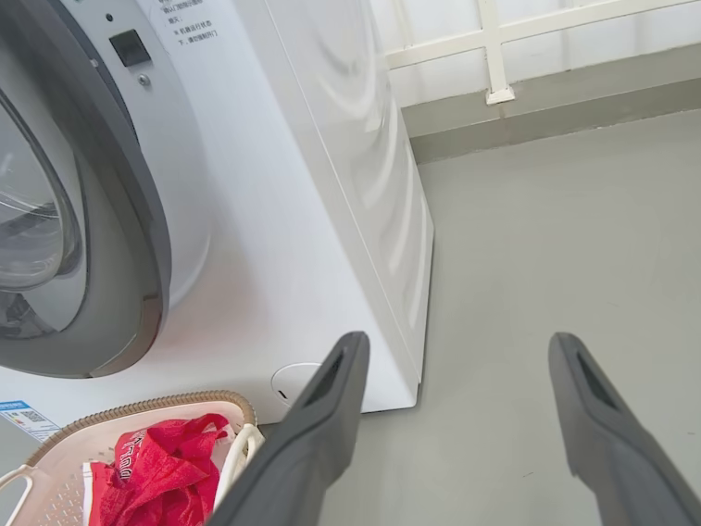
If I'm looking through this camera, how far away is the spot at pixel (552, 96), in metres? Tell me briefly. Around 1.088 metres.
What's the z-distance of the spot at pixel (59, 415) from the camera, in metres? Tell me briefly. Maybe 0.668 metres.
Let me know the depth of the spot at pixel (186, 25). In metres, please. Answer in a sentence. Its depth is about 0.332 metres.
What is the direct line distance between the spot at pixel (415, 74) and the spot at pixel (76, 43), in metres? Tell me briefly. Estimated: 1.043 metres.
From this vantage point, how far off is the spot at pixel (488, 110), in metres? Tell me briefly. Maybe 1.120 metres.
